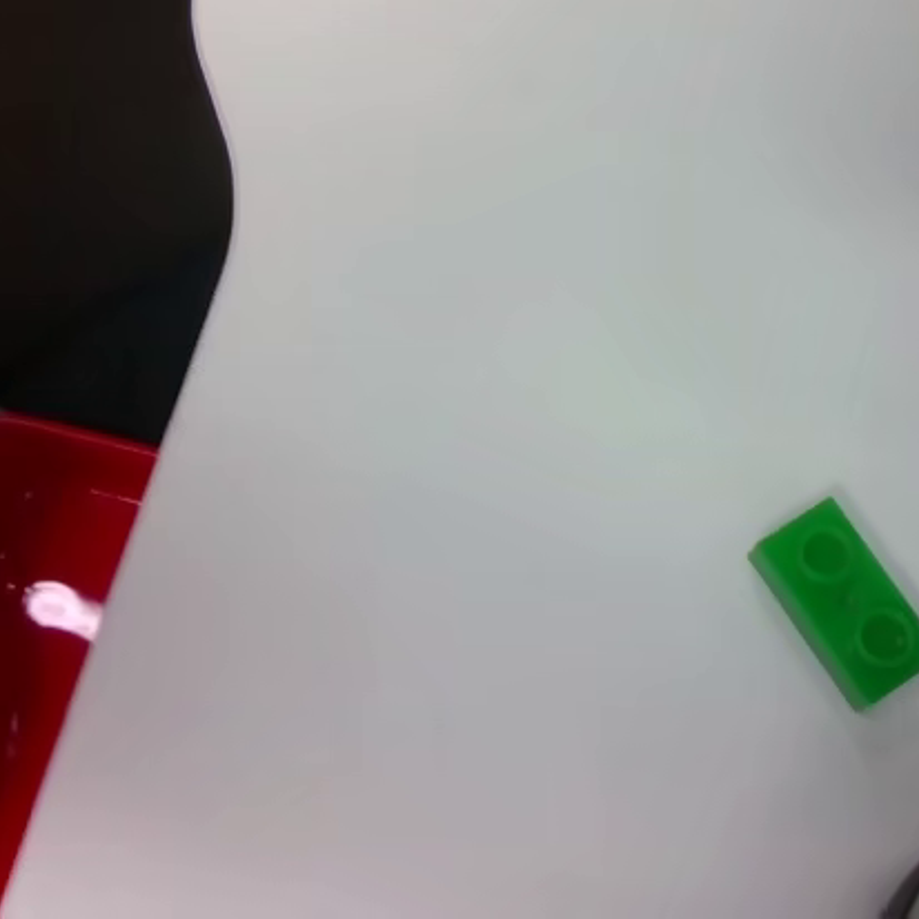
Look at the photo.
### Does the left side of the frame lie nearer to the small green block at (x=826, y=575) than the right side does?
No.

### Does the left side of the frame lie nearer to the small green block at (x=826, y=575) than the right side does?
No.

